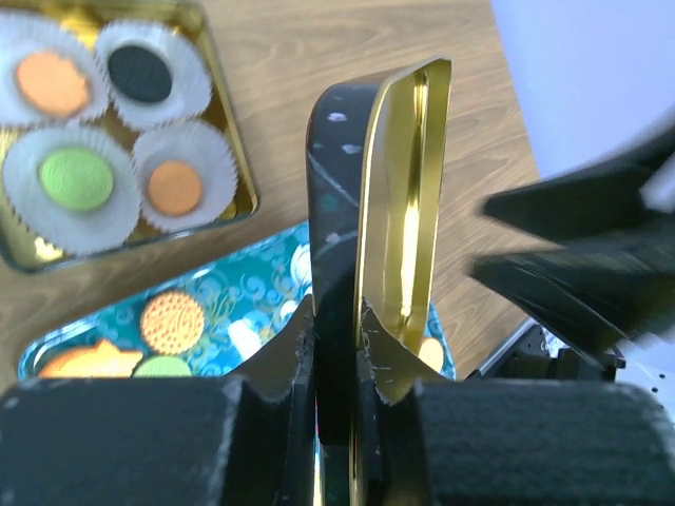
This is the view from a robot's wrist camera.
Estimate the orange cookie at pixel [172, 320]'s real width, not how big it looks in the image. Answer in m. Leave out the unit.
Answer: 0.046
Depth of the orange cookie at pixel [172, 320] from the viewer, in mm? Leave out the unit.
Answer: 320
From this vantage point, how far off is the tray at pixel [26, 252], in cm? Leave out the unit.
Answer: 26.2
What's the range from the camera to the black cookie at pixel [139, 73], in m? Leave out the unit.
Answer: 0.315
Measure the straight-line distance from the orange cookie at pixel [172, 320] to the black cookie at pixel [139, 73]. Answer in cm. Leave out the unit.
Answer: 19.3
